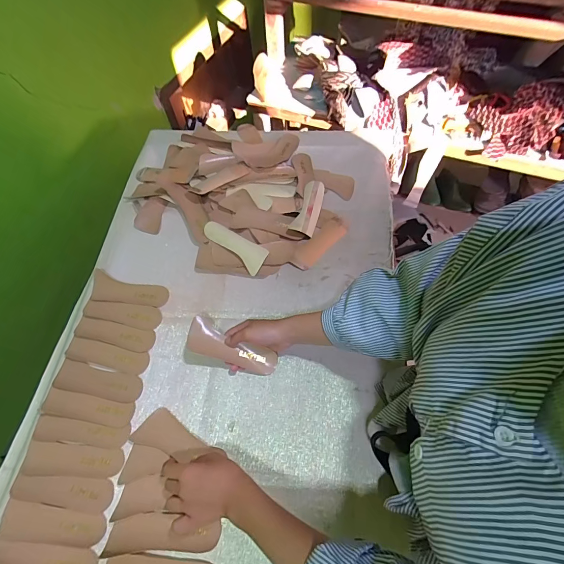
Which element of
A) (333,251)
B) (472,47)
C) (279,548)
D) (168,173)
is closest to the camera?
(279,548)

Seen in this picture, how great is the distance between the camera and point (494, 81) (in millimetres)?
1098

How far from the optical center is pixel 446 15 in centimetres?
82.0

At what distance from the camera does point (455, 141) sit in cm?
95.9

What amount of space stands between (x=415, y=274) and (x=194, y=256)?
44.3 cm

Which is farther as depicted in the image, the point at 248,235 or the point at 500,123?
the point at 500,123

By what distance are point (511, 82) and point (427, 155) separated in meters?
0.452

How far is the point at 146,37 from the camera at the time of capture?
3.391ft

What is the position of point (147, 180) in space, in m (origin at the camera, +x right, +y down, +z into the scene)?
(-0.308, -0.232, 0.772)

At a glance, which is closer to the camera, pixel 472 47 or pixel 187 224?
pixel 187 224

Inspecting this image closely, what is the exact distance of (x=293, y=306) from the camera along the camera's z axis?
2.062ft

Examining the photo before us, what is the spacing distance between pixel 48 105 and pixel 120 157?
0.857 ft

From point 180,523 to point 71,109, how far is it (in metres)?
1.018

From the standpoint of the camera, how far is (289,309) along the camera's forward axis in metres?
0.628

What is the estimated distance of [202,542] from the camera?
0.454 m

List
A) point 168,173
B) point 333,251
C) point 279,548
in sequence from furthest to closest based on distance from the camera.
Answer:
point 168,173 > point 333,251 > point 279,548

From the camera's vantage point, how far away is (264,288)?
0.638 meters

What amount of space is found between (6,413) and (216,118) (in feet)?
4.543

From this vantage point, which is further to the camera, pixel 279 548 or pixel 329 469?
pixel 329 469

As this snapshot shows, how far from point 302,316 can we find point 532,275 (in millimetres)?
321

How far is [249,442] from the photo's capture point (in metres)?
0.515

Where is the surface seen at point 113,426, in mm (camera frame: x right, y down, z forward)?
(-267, 229, 534)

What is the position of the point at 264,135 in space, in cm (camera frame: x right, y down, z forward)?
(-4.2, -35.8, 82.1)
